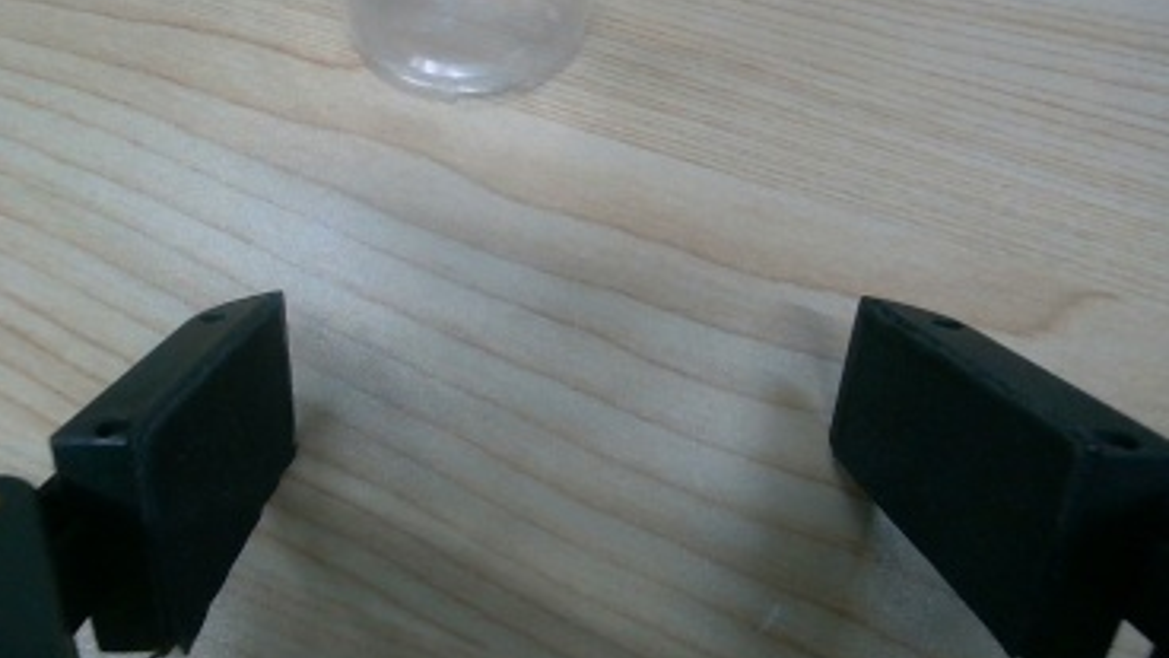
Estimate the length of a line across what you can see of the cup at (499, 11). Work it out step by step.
True size ~ 4.8 cm
Opposite edges: (347, 11), (589, 11)
Apparent size = 589 - 347 = 242 px
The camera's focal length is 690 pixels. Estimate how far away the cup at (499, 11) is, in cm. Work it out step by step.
Distance from the camera = focal length * true size / apparent size = 690 * 4.8 / 242 = 13.7 cm
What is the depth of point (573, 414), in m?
0.10
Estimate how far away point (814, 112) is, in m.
0.13
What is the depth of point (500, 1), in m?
0.14
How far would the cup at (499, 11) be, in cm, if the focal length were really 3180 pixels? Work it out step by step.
Distance from the camera = focal length * true size / apparent size = 3180 * 4.8 / 242 = 63.1 cm
